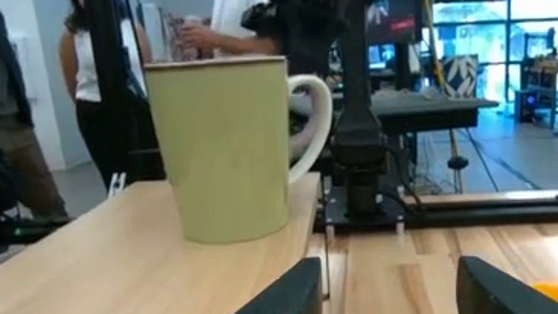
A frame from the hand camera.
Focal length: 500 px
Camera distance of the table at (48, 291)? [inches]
The camera is 11.1 inches from the table at (48, 291).
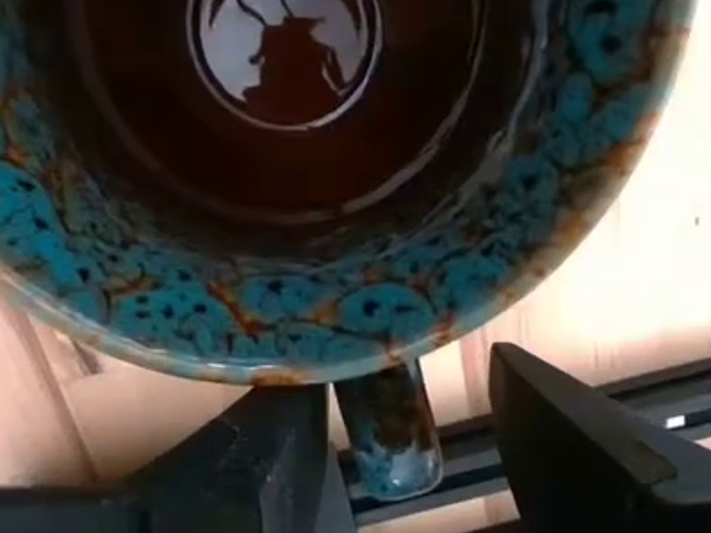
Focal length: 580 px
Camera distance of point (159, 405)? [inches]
The camera is 8.1 inches from point (159, 405).
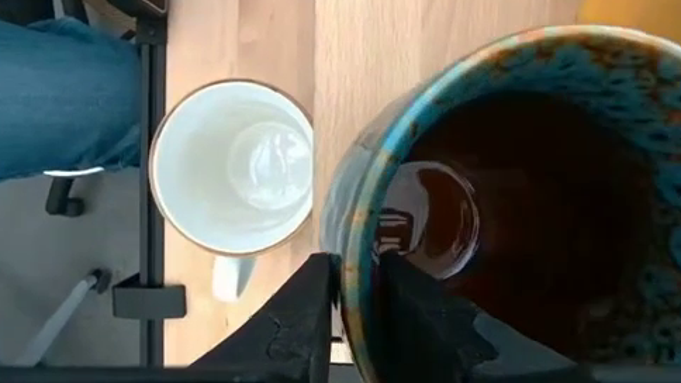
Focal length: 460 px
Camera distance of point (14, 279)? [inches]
The camera is 48.3 inches from point (14, 279).
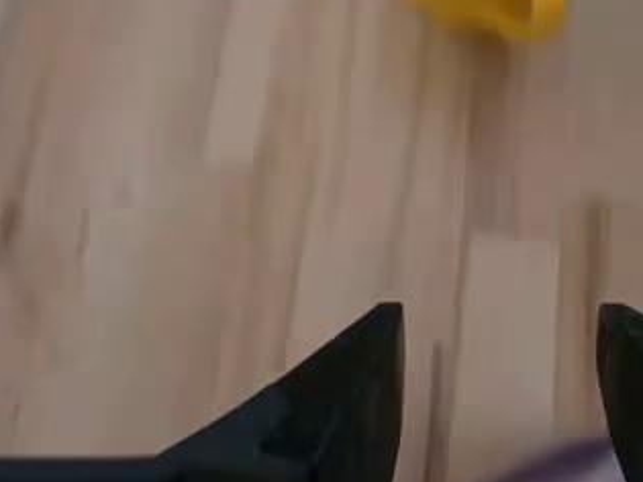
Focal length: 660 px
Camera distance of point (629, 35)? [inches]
The camera is 12.1 inches from point (629, 35).
